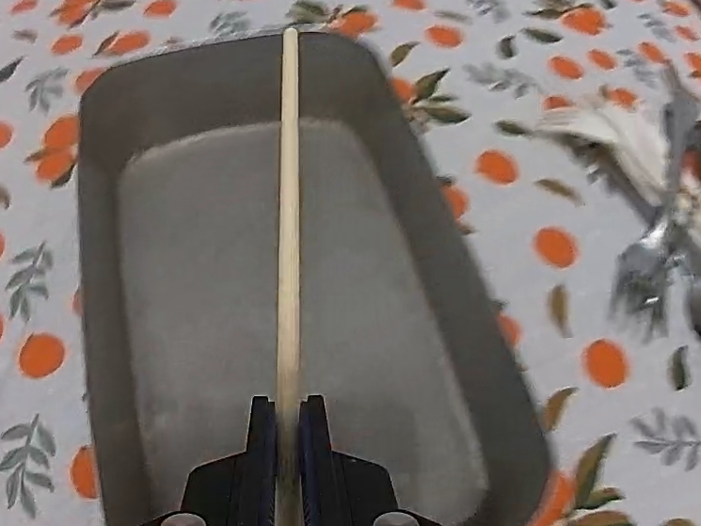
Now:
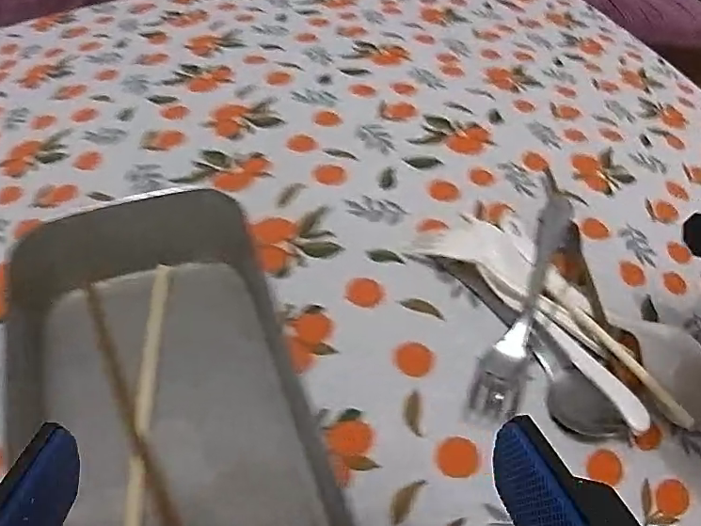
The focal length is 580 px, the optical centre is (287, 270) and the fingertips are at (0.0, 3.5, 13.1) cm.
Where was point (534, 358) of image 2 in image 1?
[674, 260]
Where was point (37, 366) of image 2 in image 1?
[113, 236]
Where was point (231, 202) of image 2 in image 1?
[357, 47]
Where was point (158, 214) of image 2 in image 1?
[266, 56]
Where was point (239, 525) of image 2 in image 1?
[373, 435]
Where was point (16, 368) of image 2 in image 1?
[87, 239]
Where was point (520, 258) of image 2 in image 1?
[655, 149]
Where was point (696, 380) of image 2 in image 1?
out of view
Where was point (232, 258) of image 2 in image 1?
[353, 114]
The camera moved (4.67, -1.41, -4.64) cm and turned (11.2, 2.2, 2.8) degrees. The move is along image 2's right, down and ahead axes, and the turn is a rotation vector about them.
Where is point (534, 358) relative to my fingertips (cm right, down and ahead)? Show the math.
Same point in image 1: (674, 260)
Lens distortion: too large to triangulate
Depth by eye: about 28.5 cm
Right of the camera: about 13.1 cm
Down from the camera: about 4.7 cm
Offset = (right, down, depth) - fingertips = (13.1, 4.7, 28.5) - (0.0, 3.5, 13.1) = (13.1, 1.2, 15.4) cm
Is that point where the fingertips would close? no
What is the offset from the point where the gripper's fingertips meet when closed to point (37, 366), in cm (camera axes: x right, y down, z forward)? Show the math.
Same point in image 1: (113, 236)
Lens distortion: too large to triangulate
Depth by eye: about 27.1 cm
Right of the camera: about -12.7 cm
Down from the camera: about 4.9 cm
Offset = (right, down, depth) - fingertips = (-12.7, 4.9, 27.1) - (0.0, 3.5, 13.1) = (-12.7, 1.4, 14.0) cm
Is that point where the fingertips would close? no
